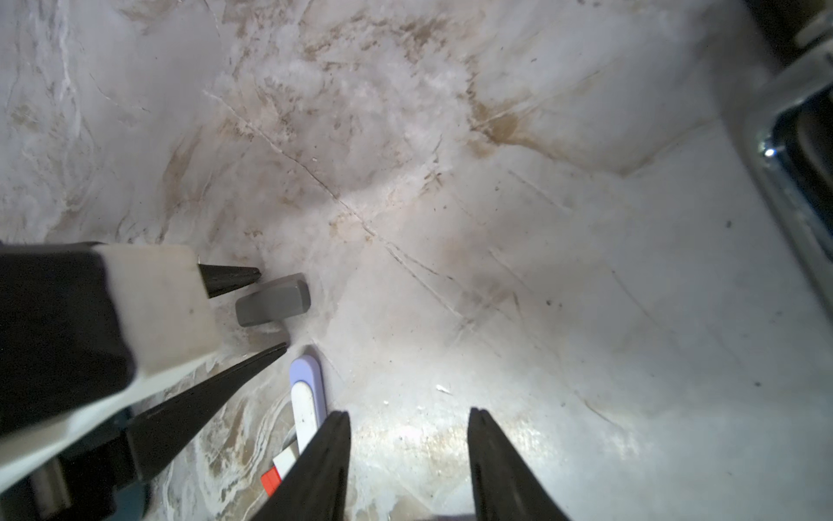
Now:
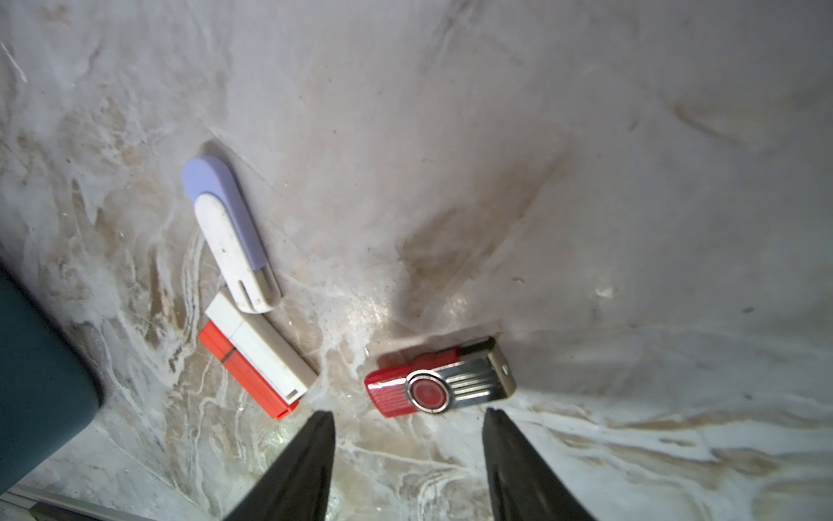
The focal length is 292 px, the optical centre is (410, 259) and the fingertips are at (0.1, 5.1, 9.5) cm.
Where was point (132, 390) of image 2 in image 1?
[176, 510]
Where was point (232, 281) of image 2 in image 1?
[302, 443]
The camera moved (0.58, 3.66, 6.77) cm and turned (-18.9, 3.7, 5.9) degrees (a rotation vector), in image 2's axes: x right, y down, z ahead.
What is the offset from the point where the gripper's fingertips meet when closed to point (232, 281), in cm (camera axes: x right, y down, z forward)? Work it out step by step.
In image 1: (302, 443)
Lens distortion: small
Without the rotation = (302, 443) rotated by (18.9, -3.7, -5.9) degrees = (309, 340)
Parallax in x = 309 - 232 = 77 px
Pixels from centre = 309 - 410 = -101 px
Depth = (focal length * move right - pixels from centre * move ahead) / parallax = (292 * 0.58 - (-101) * 6.77) / 77 = (169.36 - (-683.77)) / 77 = 853.13 / 77 = 11.1 cm
Right of the camera = (x - centre x) * depth / focal length = (232 - 410) * 11.1 / 292 = -6.8 cm
Down from the camera = (y - centre y) * depth / focal length = (281 - 259) * 11.1 / 292 = 0.8 cm
Offset = (right, down, depth) - fingertips = (-6.8, 0.8, 11.1) - (0.1, 5.1, 9.5) = (-6.9, -4.3, 1.6) cm
Between the fingers? no
